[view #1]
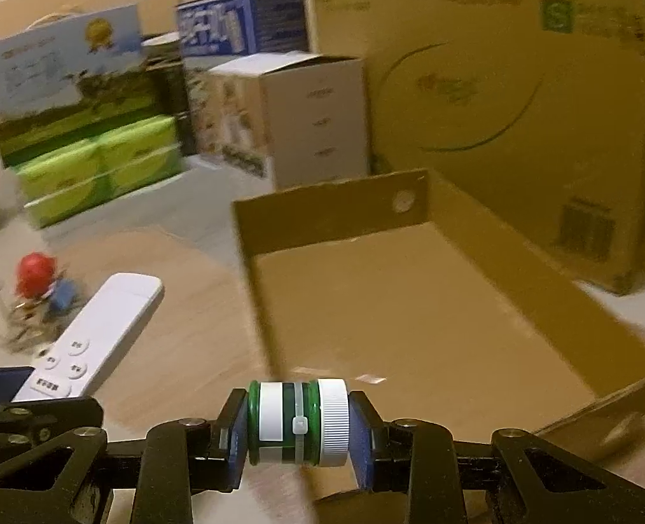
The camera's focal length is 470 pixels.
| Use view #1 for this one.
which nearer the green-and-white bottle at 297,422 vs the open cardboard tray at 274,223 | the green-and-white bottle |
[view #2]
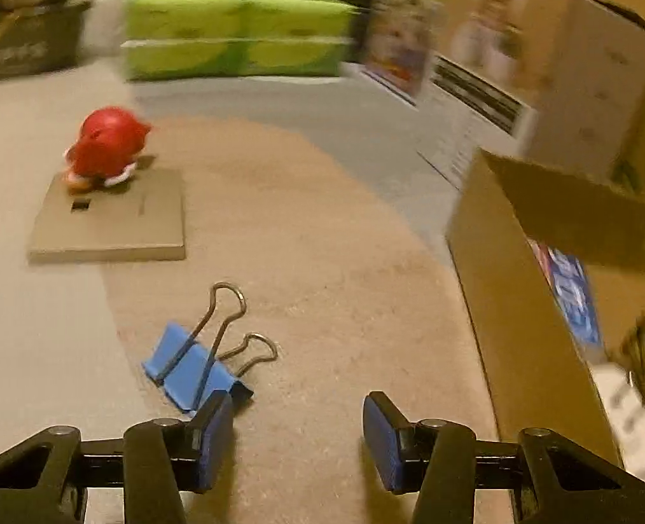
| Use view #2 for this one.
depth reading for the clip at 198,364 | 179mm |
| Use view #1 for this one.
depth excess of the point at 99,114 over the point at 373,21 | 205mm |
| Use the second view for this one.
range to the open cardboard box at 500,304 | 206mm |
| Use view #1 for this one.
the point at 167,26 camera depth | 1776mm |
